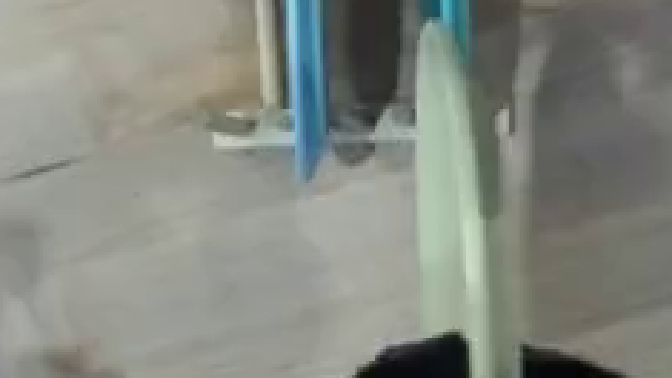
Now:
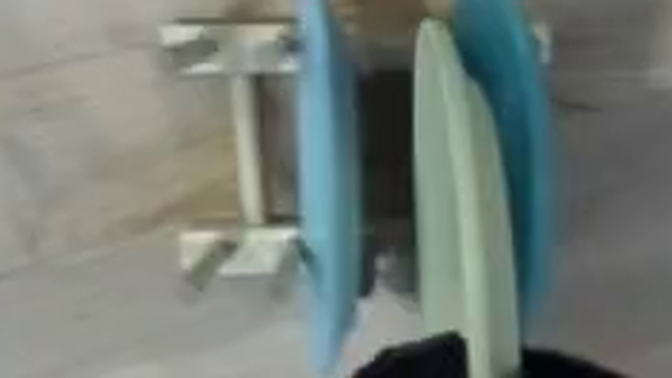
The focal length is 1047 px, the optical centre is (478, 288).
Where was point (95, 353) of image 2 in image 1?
[147, 225]
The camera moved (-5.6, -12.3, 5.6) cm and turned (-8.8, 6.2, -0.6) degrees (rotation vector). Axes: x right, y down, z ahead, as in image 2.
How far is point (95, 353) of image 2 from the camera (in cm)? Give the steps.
Match in image 1: (147, 225)
Lens distortion: small
With the camera's turn undone = (147, 225) rotated by (8.8, -6.2, 0.6) degrees = (10, 50)
Parallax in y = 50 - 353 = -303 px
Pixels from centre = 50 - 288 = -238 px
Depth = (focal length · move down - pixels from centre · move ahead) / parallax = (1047 · (-12.3) - (-238) · 5.6) / (-303) = (-12878.1 - (-1332.8)) / (-303) = -11545.3 / (-303) = 38.1 cm
